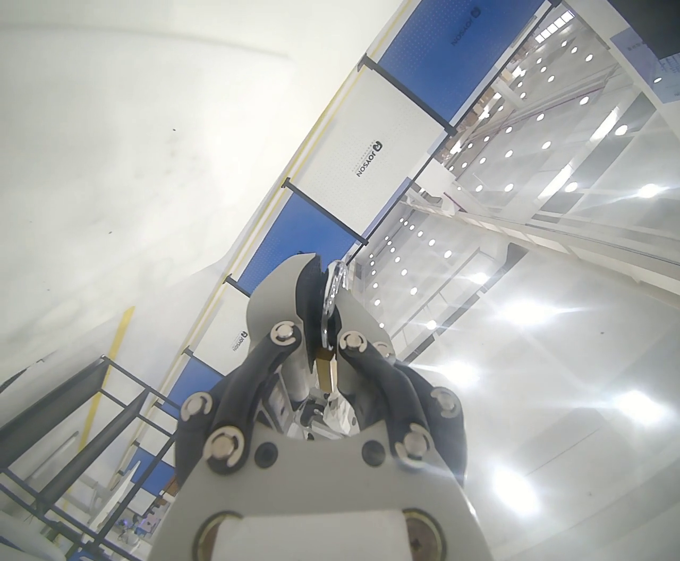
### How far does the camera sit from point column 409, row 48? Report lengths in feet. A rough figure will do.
8

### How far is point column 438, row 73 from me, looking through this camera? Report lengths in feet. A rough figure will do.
8

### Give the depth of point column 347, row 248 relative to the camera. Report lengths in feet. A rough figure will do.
10

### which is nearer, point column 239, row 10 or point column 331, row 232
point column 239, row 10

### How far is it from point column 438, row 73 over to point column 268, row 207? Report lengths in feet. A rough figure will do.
7

